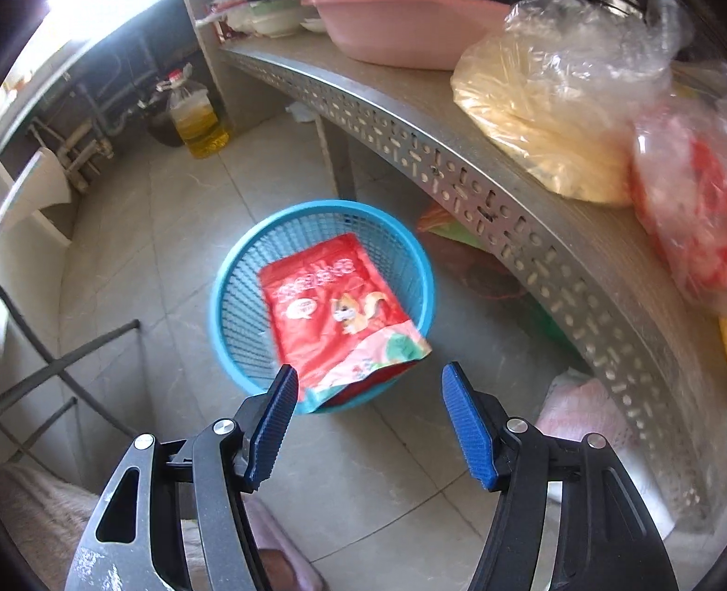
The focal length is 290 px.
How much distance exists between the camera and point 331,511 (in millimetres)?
372

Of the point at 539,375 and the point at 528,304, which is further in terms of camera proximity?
the point at 528,304

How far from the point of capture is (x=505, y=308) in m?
0.496

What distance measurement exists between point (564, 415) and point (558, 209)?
351 mm

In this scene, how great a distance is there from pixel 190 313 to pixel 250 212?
0.938 ft

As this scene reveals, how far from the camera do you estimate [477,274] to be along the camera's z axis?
0.486m

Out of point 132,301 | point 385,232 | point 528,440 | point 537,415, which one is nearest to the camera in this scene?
point 528,440

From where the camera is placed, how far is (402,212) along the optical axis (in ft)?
2.003

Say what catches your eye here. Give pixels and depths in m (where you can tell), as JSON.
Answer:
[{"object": "red snack bag", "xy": [336, 310]}, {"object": "pink basin", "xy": [402, 30]}, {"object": "oil bottle", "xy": [198, 118], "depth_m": 0.703}, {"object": "blue mesh basket", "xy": [234, 291]}, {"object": "perforated metal shelf", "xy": [504, 212]}]

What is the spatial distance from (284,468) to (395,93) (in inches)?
21.29

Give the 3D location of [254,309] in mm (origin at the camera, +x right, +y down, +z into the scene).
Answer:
(-139, 18, 346)

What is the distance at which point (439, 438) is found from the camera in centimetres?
41.4

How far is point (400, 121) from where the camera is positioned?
19.0 cm

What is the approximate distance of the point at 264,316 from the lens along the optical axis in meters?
0.362

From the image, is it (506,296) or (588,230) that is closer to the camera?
(588,230)

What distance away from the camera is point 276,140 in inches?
31.46

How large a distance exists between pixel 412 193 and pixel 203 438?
65.4 cm

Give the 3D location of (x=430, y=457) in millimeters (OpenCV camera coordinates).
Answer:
(107, 262, 402)
